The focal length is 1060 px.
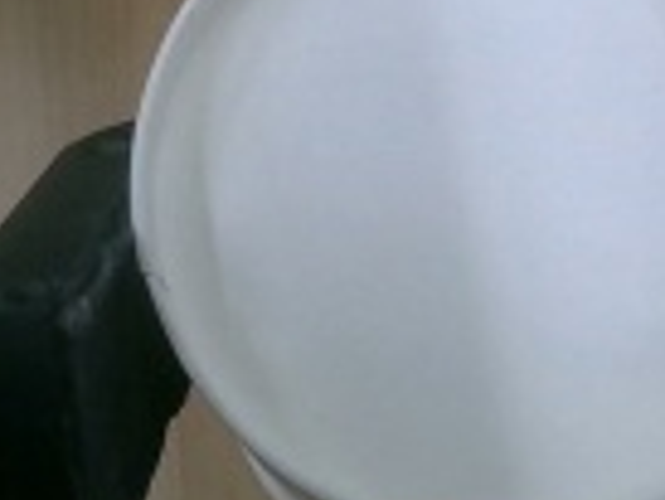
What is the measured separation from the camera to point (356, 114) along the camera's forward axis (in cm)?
7.6

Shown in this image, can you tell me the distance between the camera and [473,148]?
0.075 m

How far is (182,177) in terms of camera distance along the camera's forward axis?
0.247ft

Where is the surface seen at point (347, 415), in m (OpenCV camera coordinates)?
(0.001, 0.011, 0.072)

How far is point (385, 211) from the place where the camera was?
75mm

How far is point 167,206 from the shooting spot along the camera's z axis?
7.5 cm

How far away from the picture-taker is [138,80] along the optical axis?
1.040 ft

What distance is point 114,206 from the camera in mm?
80

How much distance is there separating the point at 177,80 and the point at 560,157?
1.10 inches

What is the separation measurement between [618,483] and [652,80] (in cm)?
2.8

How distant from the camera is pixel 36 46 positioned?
325mm

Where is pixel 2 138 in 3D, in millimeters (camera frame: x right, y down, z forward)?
(-97, -34, 317)

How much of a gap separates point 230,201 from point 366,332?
0.013m

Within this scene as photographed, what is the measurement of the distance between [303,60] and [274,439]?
1.05 inches

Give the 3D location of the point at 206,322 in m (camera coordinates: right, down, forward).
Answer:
(-0.008, 0.005, 0.073)

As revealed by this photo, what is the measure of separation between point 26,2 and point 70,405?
0.933 feet

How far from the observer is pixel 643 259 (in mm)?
73

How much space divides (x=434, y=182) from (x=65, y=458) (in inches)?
1.21
